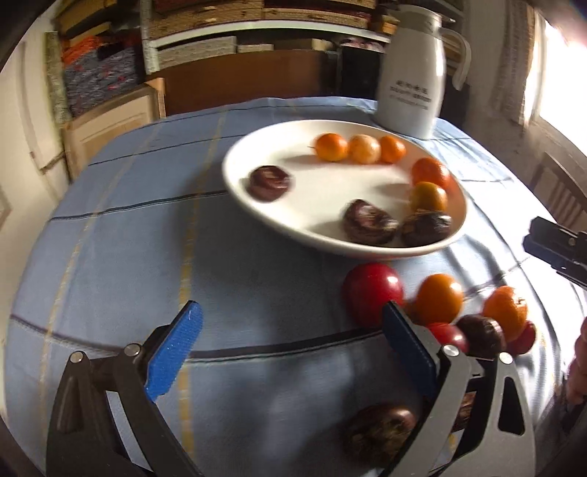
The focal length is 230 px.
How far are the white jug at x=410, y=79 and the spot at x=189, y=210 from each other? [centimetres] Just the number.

43.1

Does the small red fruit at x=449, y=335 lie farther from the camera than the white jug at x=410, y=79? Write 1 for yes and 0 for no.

0

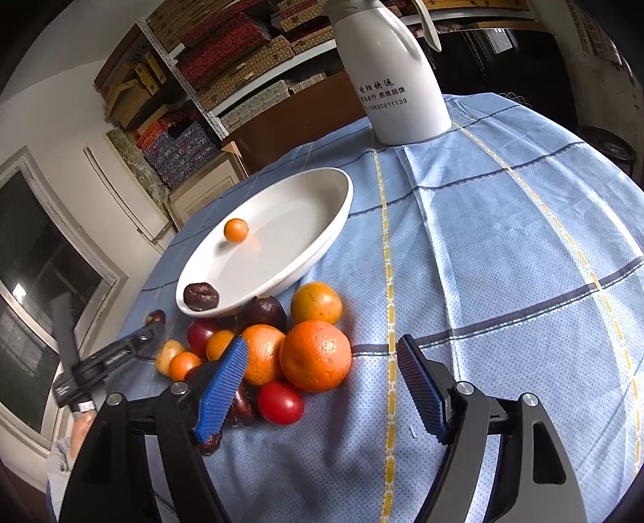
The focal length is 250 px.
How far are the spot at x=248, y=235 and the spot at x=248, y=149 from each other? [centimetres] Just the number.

102.6

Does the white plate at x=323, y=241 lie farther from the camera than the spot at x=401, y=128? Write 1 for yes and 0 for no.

0

